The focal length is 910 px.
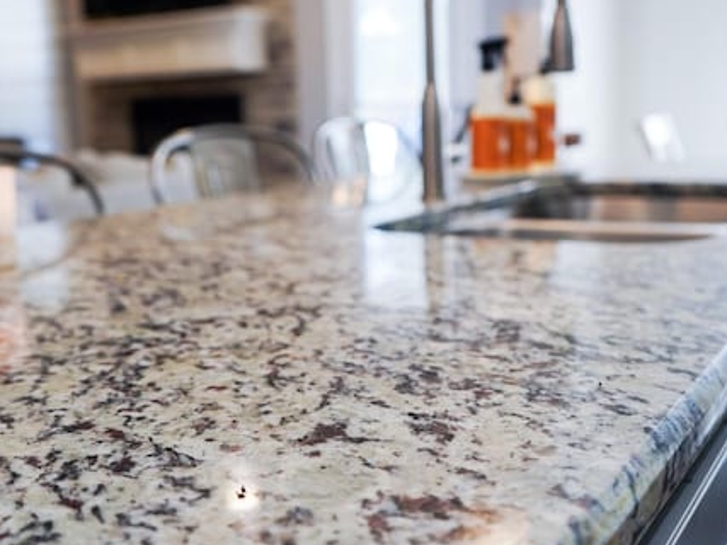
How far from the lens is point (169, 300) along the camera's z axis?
2.48 ft

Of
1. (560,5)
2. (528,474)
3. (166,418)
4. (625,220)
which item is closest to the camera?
(528,474)

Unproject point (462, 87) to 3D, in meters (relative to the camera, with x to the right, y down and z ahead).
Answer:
(0.52, -0.97, 4.78)

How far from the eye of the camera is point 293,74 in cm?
542

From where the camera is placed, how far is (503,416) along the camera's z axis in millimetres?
452

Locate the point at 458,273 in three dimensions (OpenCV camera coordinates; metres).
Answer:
(0.09, 0.00, 0.84)

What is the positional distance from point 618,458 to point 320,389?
0.57 feet

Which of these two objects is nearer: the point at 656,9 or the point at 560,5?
the point at 560,5

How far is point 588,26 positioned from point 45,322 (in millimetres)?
4695

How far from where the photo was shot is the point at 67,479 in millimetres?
391

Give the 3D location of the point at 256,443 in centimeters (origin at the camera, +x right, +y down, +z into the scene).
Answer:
(-5, 8, 43)

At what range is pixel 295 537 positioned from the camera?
1.10 feet

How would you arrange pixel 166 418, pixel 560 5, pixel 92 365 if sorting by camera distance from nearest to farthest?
1. pixel 166 418
2. pixel 92 365
3. pixel 560 5

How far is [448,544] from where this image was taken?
0.33 m

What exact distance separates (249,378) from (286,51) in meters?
5.11

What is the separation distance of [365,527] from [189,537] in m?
0.06

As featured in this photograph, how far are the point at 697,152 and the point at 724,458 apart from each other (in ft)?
17.3

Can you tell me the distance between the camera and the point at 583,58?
4.88 m

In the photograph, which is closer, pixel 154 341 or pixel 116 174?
pixel 154 341

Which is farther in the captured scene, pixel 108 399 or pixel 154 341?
pixel 154 341

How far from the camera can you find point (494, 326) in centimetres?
64

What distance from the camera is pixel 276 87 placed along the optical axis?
18.0 feet

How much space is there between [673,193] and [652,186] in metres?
0.04
